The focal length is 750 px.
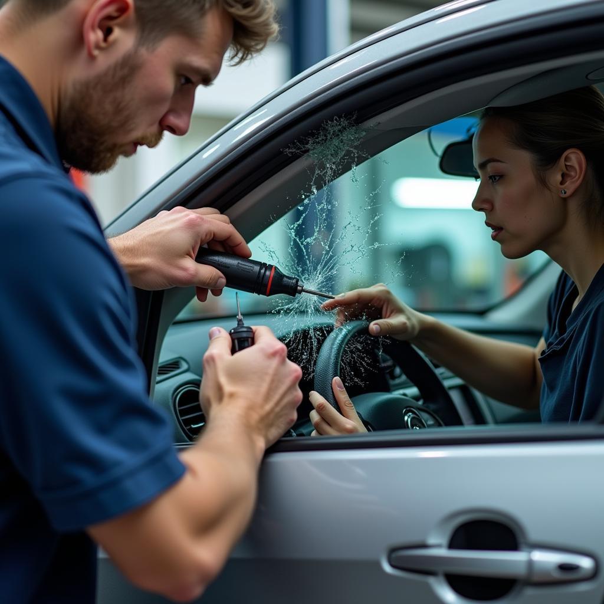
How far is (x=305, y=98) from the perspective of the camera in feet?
4.32

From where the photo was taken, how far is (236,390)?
1.14 metres

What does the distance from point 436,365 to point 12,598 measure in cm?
147

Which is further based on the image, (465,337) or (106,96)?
(465,337)

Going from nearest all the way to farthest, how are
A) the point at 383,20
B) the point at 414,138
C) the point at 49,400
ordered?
the point at 49,400, the point at 414,138, the point at 383,20

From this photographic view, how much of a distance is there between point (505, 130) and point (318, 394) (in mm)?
723

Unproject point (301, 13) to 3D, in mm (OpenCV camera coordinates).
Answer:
(-2, -2385, 6180)

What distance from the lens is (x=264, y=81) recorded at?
1058 cm

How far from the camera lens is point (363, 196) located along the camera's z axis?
1450 mm

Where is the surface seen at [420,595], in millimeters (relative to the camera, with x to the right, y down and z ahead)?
(168, 417, 1063)

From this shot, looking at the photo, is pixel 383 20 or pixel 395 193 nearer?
pixel 395 193

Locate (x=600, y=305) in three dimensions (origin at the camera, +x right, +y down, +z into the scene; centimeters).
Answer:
(65, 1, 162)

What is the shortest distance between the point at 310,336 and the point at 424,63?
559 mm

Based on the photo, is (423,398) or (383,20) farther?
(383,20)

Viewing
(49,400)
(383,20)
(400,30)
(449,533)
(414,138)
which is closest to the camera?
(49,400)

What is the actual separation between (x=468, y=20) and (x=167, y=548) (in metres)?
0.93

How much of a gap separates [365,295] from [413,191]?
1.83 feet

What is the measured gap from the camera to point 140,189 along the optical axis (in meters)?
10.2

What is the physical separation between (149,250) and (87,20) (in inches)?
18.0

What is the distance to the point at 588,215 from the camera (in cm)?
179

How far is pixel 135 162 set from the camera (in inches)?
403

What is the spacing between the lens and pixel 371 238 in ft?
4.76

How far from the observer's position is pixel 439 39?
1.22 m
